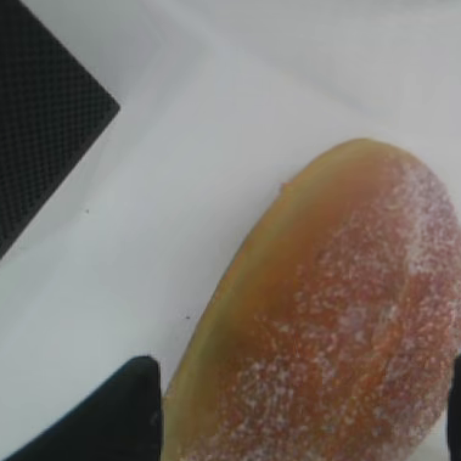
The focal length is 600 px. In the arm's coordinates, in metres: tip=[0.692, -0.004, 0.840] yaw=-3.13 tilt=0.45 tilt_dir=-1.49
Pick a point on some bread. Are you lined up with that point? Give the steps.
Bread: pixel (330, 347)
Where the gripper would land: (306, 386)
Offset right in the image ≈ 0.005 m
Offset up in the image ≈ 0.009 m
Image right, in the arm's axes = (cos(yaw), sin(yaw)) = (cos(-3.13), sin(-3.13)) = (-1.000, -0.012)
Image up, in the arm's axes = (-sin(yaw), cos(yaw)) = (0.012, -1.000)
Move = offset right × image right + offset up × image up = 0.005 × (-1.000, -0.012) + 0.009 × (0.012, -1.000) = (-0.005, -0.009) m
New position = tip + move = (0.692, -0.004) + (-0.005, -0.009) = (0.687, -0.013) m
Length of the move = √((-0.005)² + (-0.009)²) = 0.010 m
Lined up (within 0.02 m)? 0.010 < 0.02, so yes
